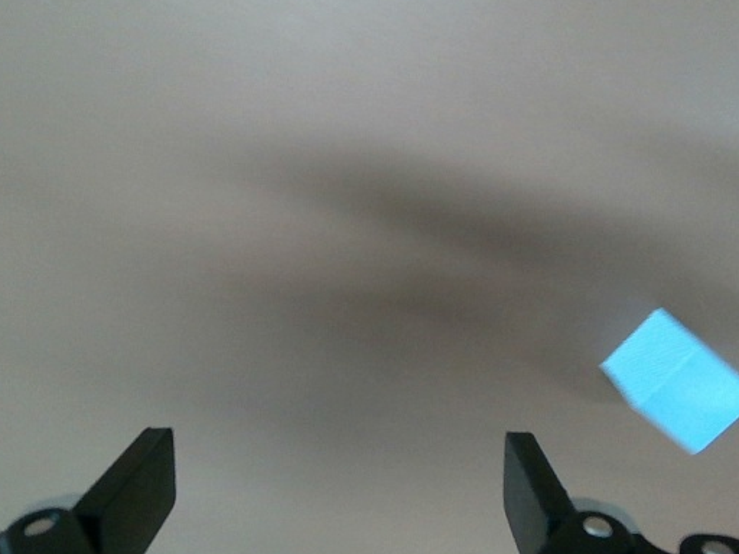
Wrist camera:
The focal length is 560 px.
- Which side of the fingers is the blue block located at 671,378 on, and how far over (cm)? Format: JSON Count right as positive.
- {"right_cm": 20.4}
